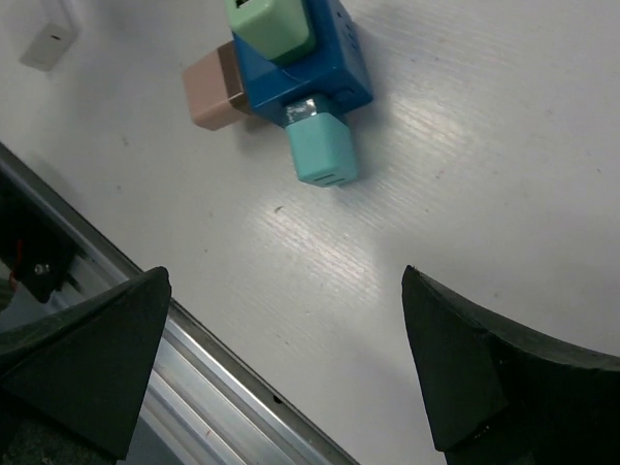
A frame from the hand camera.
Question: First claim: the teal USB charger plug @ <267, 14> is nearer the camera than the white plug @ <38, 22>. Second claim: the white plug @ <38, 22> is nearer the camera than the teal USB charger plug @ <267, 14>. Which is true, the first claim or the second claim?
[a] the second claim
[b] the first claim
Answer: [b]

Question: To shift the view from the white plug @ <38, 22> toward the teal USB charger plug @ <267, 14>, should the camera pan right or left?
[a] right
[b] left
Answer: [a]

Question: Passing an item from the spot of the teal USB charger plug @ <267, 14> to the spot of the white plug @ <38, 22>, which image direction does it move: right or left?
[a] right
[b] left
Answer: [b]

